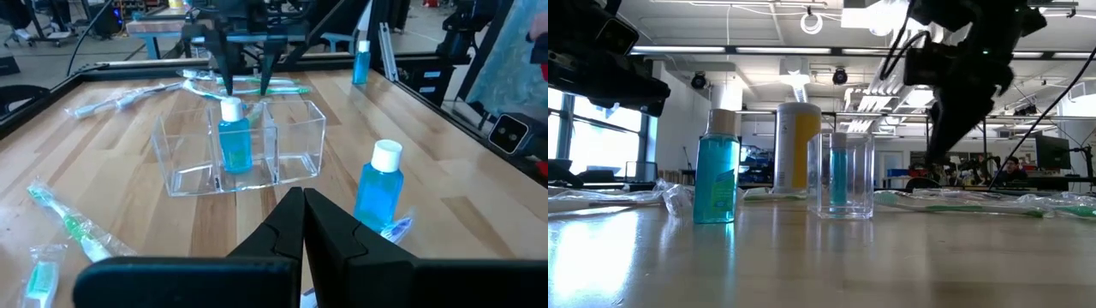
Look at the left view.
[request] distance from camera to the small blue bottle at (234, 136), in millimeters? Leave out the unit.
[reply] 335
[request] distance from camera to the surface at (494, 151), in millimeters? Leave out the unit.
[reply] 439
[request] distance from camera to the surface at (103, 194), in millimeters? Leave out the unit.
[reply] 353
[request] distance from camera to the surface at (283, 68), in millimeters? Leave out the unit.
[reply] 818
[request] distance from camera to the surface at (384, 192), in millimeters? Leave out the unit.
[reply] 260
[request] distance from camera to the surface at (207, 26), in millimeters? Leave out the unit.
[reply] 367
